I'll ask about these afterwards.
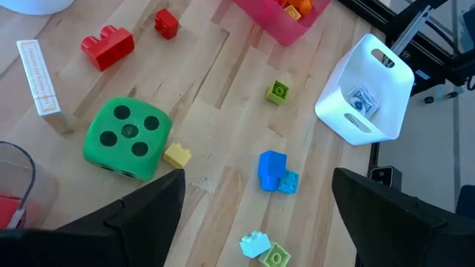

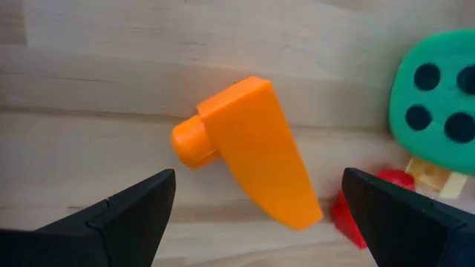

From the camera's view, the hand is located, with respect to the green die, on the left.
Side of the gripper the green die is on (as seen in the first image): left
